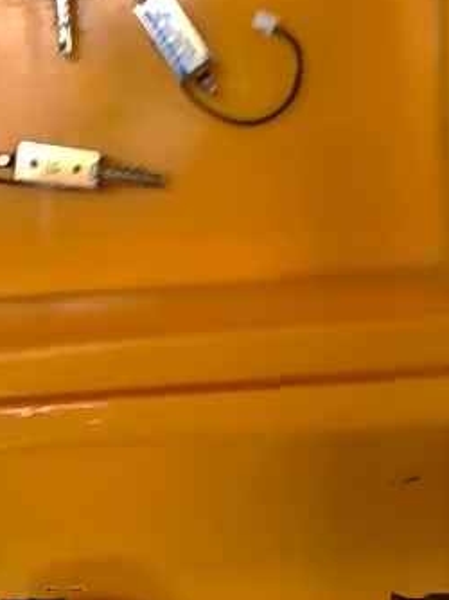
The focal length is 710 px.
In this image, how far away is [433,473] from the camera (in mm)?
290

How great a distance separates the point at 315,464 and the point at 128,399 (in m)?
0.105

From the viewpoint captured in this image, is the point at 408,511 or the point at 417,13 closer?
the point at 417,13

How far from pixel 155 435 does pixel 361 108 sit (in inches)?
5.60

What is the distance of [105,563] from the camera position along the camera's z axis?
29.2 cm

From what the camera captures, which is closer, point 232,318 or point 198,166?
point 232,318

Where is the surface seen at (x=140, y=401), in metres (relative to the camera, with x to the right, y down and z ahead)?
(-0.025, 0.031, 0.214)

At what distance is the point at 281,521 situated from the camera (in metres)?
0.291

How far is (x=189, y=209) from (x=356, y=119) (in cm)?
7.1

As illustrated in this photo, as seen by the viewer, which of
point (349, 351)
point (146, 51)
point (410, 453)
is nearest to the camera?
point (349, 351)

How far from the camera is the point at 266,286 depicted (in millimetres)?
266

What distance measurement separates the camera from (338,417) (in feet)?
0.708

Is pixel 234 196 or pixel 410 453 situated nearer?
pixel 234 196

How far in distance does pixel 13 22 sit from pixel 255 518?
213 mm

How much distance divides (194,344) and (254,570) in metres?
0.131

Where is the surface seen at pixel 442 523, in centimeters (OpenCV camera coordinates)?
(9.1, 9.4, 29.5)

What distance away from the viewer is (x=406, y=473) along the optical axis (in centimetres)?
29.0

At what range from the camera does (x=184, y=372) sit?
0.213 metres

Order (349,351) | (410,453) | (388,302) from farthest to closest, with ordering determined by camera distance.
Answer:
(410,453) > (388,302) > (349,351)

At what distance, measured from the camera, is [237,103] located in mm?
261

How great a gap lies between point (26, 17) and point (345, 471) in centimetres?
21.4

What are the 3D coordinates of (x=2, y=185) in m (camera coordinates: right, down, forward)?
(-0.083, -0.043, 0.264)

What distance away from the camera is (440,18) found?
10.15 inches
